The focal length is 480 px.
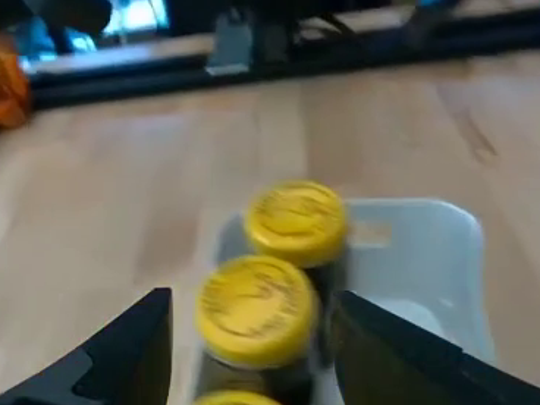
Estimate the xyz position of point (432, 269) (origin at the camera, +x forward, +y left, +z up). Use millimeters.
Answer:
(295, -94, -40)

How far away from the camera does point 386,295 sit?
319 millimetres

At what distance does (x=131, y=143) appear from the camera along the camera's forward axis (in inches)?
20.19

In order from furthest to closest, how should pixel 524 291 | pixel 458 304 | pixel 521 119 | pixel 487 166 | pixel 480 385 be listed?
pixel 521 119, pixel 487 166, pixel 524 291, pixel 458 304, pixel 480 385

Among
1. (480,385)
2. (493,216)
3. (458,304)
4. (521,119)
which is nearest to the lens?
(480,385)

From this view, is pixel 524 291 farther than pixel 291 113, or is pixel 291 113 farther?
pixel 291 113

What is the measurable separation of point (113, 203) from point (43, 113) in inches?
9.55

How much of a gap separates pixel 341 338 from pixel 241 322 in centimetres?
9.1

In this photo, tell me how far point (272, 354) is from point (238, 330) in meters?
0.015

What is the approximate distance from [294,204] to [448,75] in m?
0.387

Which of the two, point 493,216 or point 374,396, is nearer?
point 374,396

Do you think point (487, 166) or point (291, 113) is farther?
point (291, 113)

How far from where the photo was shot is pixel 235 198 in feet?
1.388

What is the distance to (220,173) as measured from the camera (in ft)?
1.489

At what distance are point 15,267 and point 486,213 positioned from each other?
1.251 feet

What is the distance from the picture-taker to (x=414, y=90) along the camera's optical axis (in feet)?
1.756

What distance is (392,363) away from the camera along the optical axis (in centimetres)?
7.8

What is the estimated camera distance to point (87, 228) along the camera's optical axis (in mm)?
409

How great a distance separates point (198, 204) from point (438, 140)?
0.740ft

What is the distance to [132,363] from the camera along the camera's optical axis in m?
0.066

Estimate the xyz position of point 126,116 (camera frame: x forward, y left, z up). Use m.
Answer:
(0.560, 0.173, 0.104)

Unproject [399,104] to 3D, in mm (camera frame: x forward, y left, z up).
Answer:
(518, -129, 99)

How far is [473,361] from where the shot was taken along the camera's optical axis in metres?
0.074
